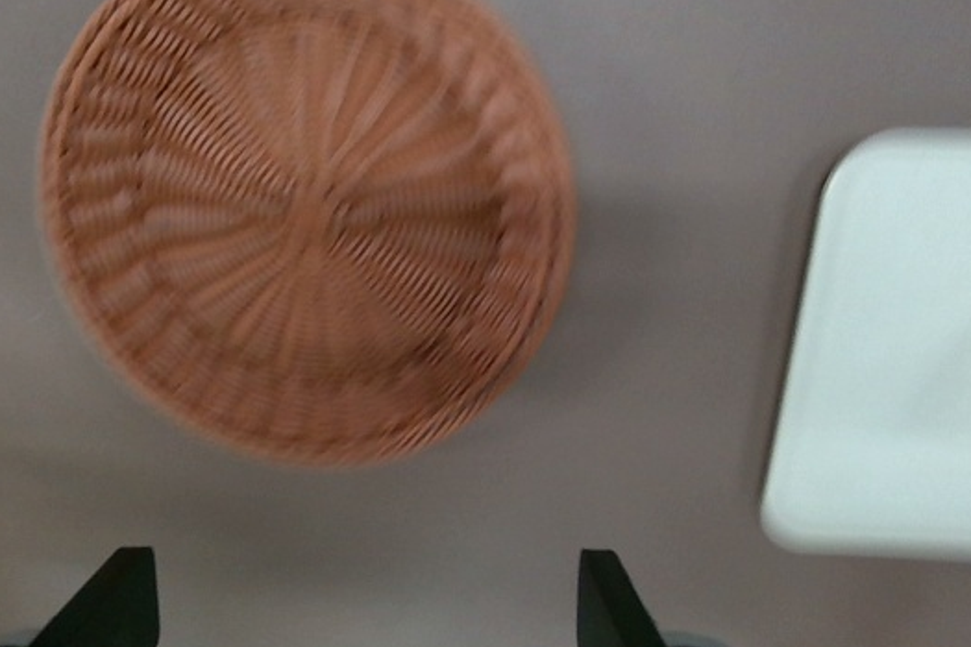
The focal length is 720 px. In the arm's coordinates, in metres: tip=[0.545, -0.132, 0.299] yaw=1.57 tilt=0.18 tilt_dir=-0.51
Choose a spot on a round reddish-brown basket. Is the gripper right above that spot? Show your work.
Round reddish-brown basket: at (307, 191)
Where the gripper would land: (443, 268)
Gap right in the picture ≈ -0.079 m
Gap up in the picture ≈ 0.046 m
Picture right, in the arm's axes = (cos(yaw), sin(yaw)) = (cos(1.57), sin(1.57)) = (0.001, 1.000)
Picture up, in the arm's axes = (-sin(yaw), cos(yaw)) = (-1.000, 0.001)
Move = gap right × picture right + gap up × picture up = -0.079 × (0.001, 1.000) + 0.046 × (-1.000, 0.001) = (-0.046, -0.079) m
New position = tip + move = (0.545, -0.132) + (-0.046, -0.079) = (0.499, -0.211) m
Length of the move = √((-0.046)² + (-0.079)²) = 0.091 m
Lined up (within 0.02 m)? 0.091 ≥ 0.02, so no
